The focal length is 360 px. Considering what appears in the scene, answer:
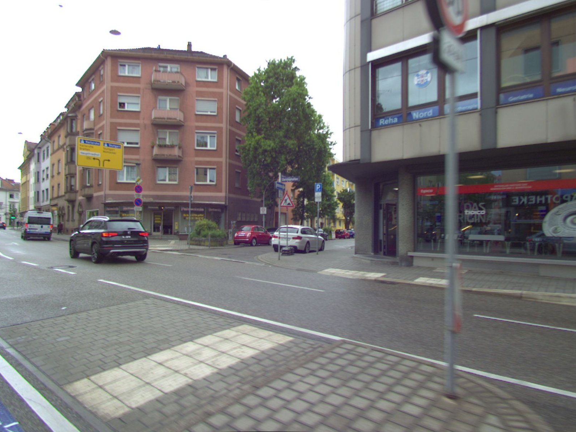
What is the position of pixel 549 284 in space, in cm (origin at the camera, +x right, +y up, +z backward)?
(697, -177, -1004)

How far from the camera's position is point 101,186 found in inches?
1274

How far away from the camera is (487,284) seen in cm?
1002

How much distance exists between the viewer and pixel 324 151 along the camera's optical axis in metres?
33.7

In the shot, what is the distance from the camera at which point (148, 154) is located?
106ft

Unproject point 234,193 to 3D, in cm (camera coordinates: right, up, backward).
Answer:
(-533, 221, -3528)

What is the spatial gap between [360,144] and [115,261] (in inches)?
349

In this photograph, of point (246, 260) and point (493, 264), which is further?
point (246, 260)

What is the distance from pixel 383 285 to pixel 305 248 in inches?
329

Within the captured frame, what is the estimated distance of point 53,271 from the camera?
1230cm

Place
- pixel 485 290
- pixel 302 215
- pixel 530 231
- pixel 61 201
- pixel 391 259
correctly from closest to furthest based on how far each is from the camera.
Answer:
1. pixel 485 290
2. pixel 530 231
3. pixel 391 259
4. pixel 302 215
5. pixel 61 201

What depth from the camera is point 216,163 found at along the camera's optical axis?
110ft

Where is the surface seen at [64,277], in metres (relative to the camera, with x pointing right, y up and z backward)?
(-6.96, -1.87, -10.81)

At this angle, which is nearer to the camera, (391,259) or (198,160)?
(391,259)

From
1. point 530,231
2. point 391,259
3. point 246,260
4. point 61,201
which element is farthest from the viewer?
point 61,201

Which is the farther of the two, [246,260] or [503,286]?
[246,260]

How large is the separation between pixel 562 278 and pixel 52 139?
5977 centimetres

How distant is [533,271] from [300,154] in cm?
2634

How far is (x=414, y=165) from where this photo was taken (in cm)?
1191

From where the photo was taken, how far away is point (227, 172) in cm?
3392

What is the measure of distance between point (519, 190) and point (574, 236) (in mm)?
1733

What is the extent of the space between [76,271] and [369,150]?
10.8 meters

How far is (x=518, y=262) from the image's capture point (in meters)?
10.5
